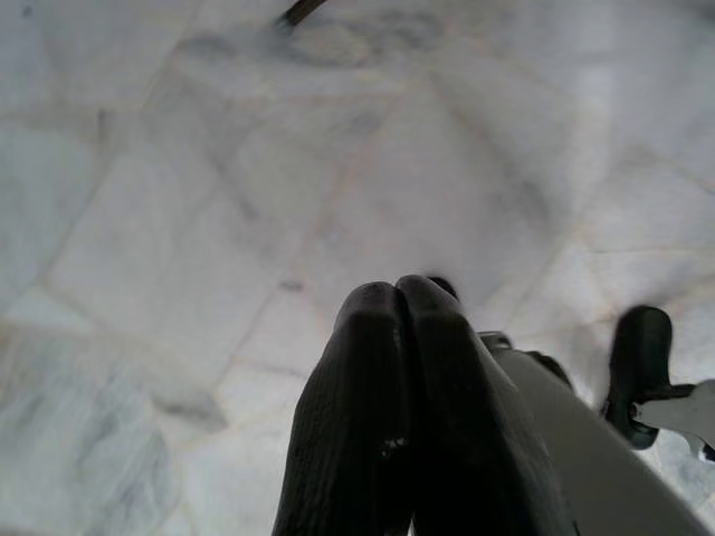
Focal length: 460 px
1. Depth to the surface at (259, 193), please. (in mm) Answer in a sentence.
In this image, the depth of the surface at (259, 193) is roughly 647 mm.
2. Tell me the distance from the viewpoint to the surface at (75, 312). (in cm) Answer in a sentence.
Relative to the camera, the surface at (75, 312) sits at a depth of 67.5 cm.
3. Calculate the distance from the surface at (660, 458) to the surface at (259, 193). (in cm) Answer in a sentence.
The surface at (259, 193) lies at a distance from the surface at (660, 458) of about 65.8 cm.
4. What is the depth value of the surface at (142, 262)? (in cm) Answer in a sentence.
The surface at (142, 262) appears at a camera distance of 66.6 cm.
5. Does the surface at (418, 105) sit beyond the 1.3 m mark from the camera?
No
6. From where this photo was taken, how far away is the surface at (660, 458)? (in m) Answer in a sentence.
The estimated depth of the surface at (660, 458) from the camera is 0.600 m.
